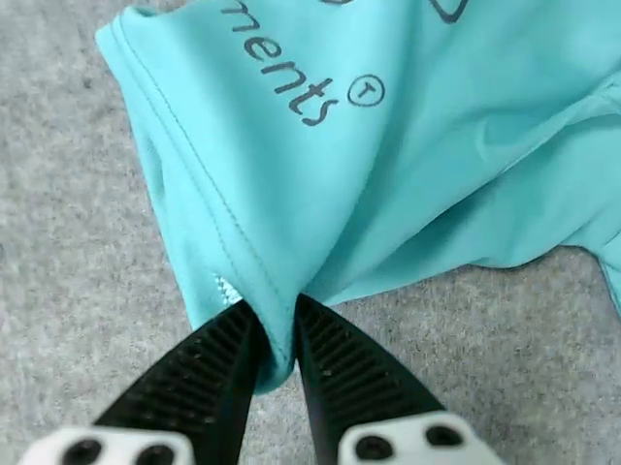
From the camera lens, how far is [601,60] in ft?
0.55

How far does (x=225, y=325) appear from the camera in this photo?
4.49 inches

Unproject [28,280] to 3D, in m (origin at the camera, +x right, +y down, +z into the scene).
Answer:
(-0.115, 0.022, 0.189)

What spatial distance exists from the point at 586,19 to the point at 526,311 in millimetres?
119

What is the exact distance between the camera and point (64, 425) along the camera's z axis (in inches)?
7.63

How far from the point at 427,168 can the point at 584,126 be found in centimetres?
7.2

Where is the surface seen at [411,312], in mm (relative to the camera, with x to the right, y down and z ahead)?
(50, 37, 194)

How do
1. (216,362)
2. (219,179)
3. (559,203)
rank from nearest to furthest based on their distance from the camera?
1. (216,362)
2. (219,179)
3. (559,203)

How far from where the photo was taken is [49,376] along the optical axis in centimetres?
19.2

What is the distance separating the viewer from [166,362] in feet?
0.32

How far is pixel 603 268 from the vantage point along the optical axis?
192mm

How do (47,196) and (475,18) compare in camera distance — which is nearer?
(475,18)

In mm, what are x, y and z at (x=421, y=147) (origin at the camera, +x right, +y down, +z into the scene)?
(43, -28, 155)

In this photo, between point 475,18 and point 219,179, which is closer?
point 219,179

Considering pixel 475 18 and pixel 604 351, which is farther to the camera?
pixel 604 351

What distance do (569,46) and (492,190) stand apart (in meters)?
0.06

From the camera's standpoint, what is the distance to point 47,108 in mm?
184

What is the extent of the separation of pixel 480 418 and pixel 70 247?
194 millimetres

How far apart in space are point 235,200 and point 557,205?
5.10 inches

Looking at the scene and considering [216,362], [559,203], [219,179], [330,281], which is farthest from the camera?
[559,203]

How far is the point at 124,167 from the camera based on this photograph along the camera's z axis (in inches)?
7.36

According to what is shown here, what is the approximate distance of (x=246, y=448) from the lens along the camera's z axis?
0.644ft

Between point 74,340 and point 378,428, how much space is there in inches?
6.32
